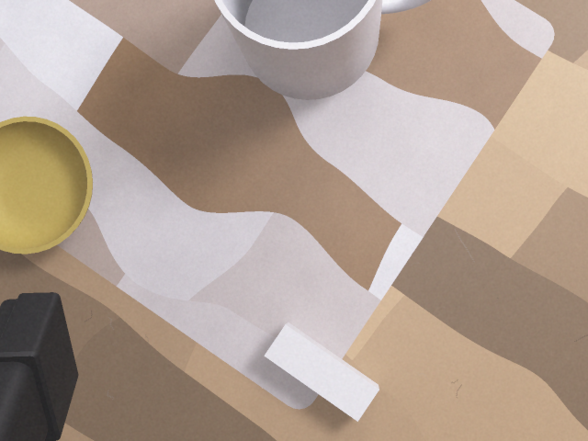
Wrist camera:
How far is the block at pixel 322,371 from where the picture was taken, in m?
The distance between the lens and the block at pixel 322,371 is 0.434 meters.
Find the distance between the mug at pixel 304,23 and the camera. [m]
Relative to the camera, the mug at pixel 304,23 sits at a depth of 0.461 meters.
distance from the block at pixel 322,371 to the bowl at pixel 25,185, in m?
A straight line from the block at pixel 322,371 to the bowl at pixel 25,185 would be 0.212 meters long.
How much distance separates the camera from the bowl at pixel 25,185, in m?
In this image, the depth of the bowl at pixel 25,185 is roughly 0.469 meters.
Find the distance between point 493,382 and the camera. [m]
In this image, the depth of point 493,382 is roughly 0.444 meters.
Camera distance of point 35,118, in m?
Measured from the camera, point 35,118 is 0.454 meters away.
